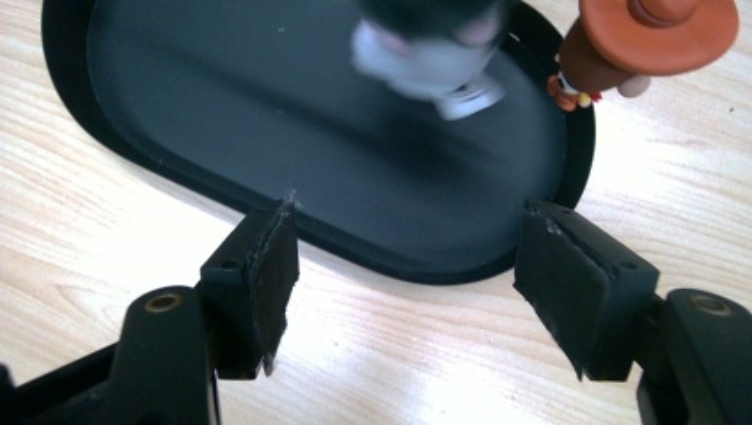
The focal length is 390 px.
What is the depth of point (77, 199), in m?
0.23
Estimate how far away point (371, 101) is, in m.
0.22
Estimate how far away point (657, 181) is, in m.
0.21
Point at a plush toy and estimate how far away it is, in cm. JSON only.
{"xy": [635, 39], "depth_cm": 11.0}
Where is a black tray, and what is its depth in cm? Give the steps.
Position in the image: (215, 87)
Endpoints: (92, 136), (592, 145)
Apparent size = √((592 − 92)² + (145 − 136)²) = 500 px
True size ≈ 26.8 cm
Distance from the camera = focal length × true size ÷ apparent size = 390 × 26.8 ÷ 500 = 20.9 cm
